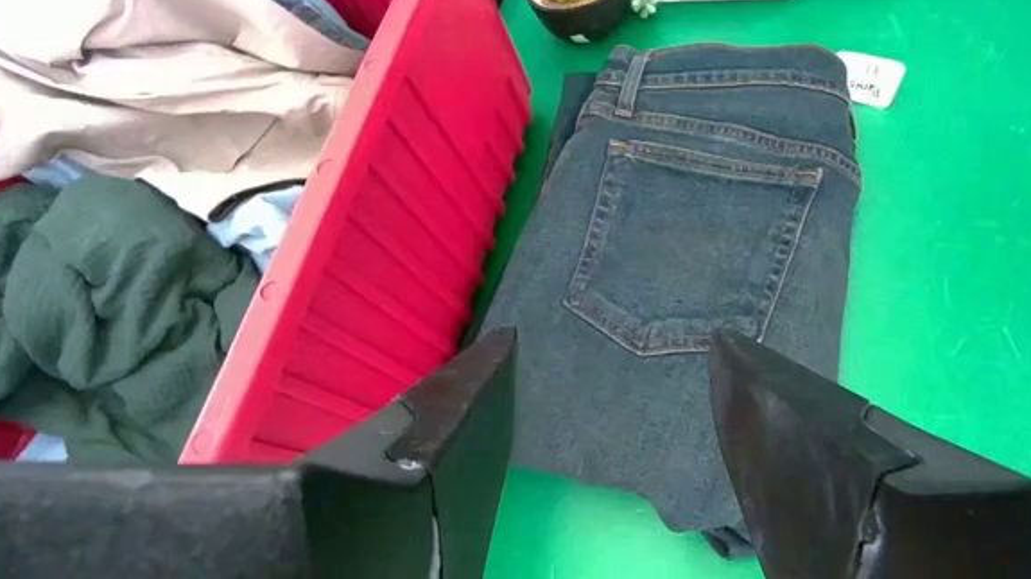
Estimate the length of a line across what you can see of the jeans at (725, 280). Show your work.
True size ≈ 21.5 cm
Edges: (540, 200), (840, 330)
Size in pixels = √((840 − 540)² + (330 − 200)²) = 327 px
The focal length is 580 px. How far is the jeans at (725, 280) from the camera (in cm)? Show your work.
Depth = focal length × true size / size in pixels = 580 × 21.5 / 327 = 38.1 cm
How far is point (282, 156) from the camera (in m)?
0.488
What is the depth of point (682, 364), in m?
0.342
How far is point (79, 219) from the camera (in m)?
0.423
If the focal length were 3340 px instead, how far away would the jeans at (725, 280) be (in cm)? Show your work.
Depth = focal length × true size / size in pixels = 3340 × 21.5 / 327 = 219.6 cm
